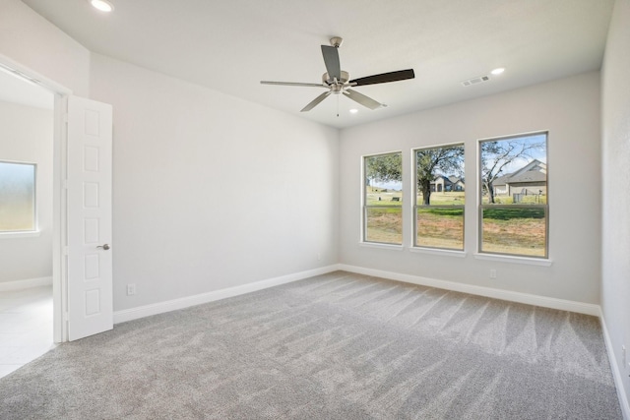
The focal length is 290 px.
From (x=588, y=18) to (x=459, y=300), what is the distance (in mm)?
3480

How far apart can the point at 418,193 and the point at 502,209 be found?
135cm

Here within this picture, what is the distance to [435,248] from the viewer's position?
16.9 feet

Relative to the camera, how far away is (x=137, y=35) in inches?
115

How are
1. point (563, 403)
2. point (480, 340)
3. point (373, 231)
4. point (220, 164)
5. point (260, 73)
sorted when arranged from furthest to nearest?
point (373, 231) → point (220, 164) → point (260, 73) → point (480, 340) → point (563, 403)

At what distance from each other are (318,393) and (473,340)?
1.83 metres

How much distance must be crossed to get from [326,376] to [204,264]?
255cm

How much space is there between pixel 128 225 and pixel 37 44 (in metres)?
1.90

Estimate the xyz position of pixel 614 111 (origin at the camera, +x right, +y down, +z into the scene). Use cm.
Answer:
(258, -85, 253)

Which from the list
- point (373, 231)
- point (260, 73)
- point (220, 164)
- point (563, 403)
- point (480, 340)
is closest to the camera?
point (563, 403)

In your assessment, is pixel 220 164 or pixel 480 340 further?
pixel 220 164

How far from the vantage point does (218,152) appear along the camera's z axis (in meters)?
4.36

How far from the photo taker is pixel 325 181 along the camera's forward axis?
6.15 meters

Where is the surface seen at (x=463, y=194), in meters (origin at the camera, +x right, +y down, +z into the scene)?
(2.45, -0.26, 4.86)

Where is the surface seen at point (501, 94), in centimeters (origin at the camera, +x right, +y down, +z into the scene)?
(277, -171, 437)

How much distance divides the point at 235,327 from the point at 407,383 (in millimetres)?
1939

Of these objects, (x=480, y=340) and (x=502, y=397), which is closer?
(x=502, y=397)

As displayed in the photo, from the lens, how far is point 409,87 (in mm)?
4145

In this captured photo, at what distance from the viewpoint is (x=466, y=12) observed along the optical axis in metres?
2.55

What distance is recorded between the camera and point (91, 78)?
3.24 metres

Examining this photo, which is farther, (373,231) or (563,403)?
(373,231)

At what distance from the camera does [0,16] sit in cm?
224

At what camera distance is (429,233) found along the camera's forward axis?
5250 millimetres
